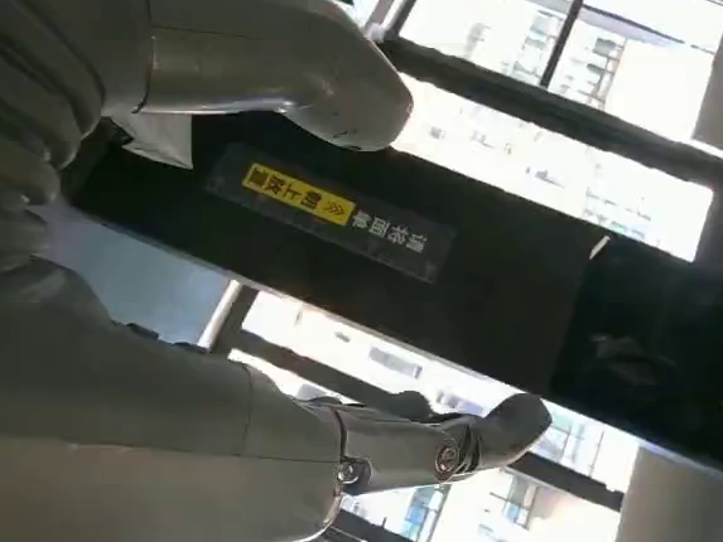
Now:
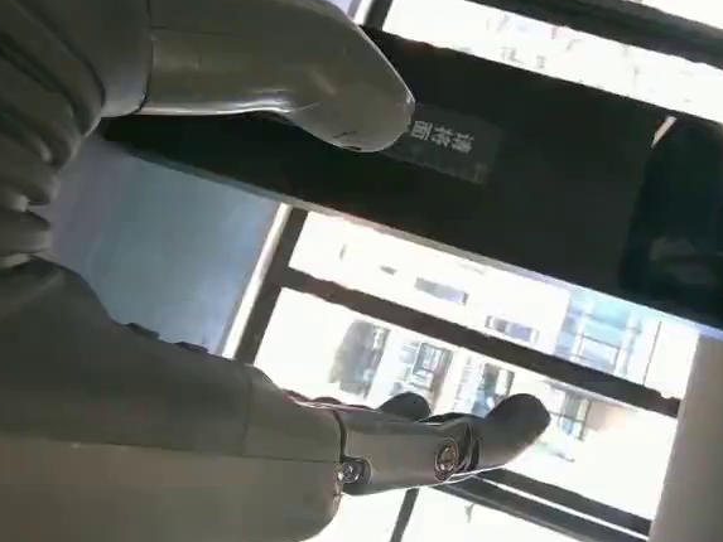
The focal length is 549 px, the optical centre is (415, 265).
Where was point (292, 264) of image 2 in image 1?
[244, 326]
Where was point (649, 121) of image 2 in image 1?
[586, 238]
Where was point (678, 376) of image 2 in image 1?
[623, 471]
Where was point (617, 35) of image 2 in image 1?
[580, 135]
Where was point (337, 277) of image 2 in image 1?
[289, 343]
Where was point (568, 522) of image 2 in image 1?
out of view
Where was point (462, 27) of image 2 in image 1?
[437, 111]
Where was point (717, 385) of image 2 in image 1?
[660, 480]
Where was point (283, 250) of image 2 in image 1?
[238, 310]
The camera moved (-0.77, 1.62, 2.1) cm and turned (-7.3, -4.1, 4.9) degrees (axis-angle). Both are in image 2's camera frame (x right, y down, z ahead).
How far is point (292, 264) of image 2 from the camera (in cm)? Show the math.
Match in image 1: (244, 326)
Lens distortion: small
Corrected for the turn = (244, 326) rotated by (7.3, 4.1, -4.9) degrees = (290, 268)
Disparity in y = 268 − 264 = 4 px, too small to triangulate
Estimated depth ≈ 271.5 cm
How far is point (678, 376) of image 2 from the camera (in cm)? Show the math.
Match in image 1: (623, 471)
Lens distortion: small
Corrected for the turn = (623, 471) rotated by (7.3, 4.1, -4.9) degrees = (675, 380)
Disparity in y = 380 − 376 = 4 px, too small to triangulate
Estimated depth ≈ 245.4 cm
